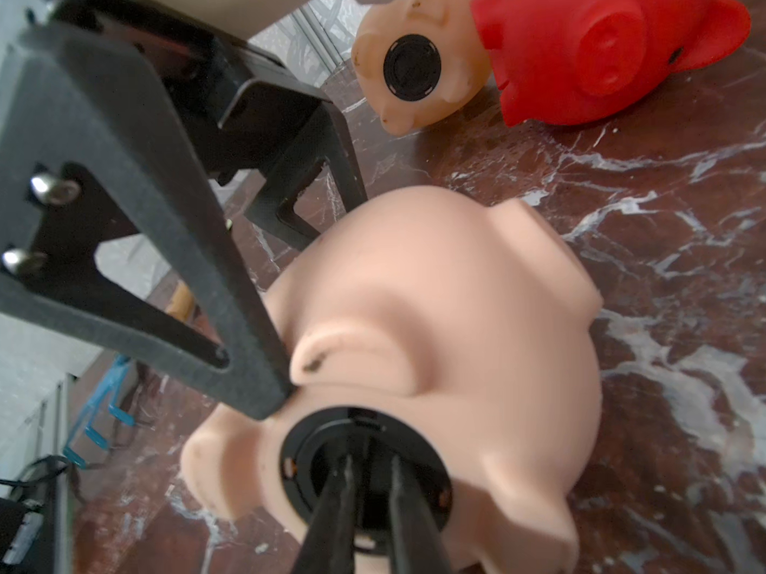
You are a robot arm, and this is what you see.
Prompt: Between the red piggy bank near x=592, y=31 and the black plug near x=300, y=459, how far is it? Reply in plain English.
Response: About 19.4 centimeters.

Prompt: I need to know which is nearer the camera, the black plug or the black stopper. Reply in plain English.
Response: The black plug, it seems.

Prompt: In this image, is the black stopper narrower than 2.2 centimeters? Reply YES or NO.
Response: NO

